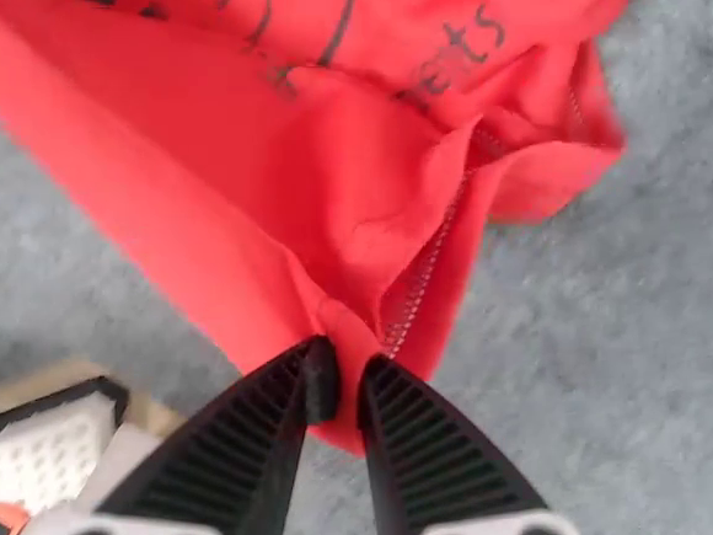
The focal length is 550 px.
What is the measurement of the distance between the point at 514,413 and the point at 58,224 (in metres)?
0.206

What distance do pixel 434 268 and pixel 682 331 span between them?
12.3 cm

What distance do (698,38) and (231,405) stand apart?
195 mm

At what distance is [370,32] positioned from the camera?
18.5 centimetres

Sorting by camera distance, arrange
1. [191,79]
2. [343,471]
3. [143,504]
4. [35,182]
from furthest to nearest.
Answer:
[343,471] → [35,182] → [191,79] → [143,504]

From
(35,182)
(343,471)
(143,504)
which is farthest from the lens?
(343,471)

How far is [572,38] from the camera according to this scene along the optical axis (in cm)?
18.0

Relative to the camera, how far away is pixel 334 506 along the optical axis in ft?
0.891

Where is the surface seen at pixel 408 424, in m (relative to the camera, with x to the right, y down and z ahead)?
(0.010, 0.029, 0.102)

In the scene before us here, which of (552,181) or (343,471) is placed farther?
(343,471)

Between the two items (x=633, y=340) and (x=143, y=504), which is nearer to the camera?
(x=143, y=504)

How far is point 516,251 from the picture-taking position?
8.63 inches

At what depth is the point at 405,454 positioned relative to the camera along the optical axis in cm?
9.4

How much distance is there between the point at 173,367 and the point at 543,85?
18.5 cm

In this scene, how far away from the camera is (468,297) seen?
22.7 cm

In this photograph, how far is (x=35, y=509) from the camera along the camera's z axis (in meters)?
0.258

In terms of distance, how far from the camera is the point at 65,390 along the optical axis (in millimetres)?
249

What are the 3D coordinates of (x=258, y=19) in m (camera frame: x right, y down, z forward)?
(-0.032, -0.082, 0.185)

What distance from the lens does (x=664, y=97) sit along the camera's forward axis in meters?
0.195

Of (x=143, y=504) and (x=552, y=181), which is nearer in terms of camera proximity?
(x=143, y=504)

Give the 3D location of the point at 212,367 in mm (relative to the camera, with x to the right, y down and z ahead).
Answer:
(-62, 43, 242)

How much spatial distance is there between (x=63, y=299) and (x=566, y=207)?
0.204 meters

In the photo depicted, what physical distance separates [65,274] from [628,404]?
24.6 cm
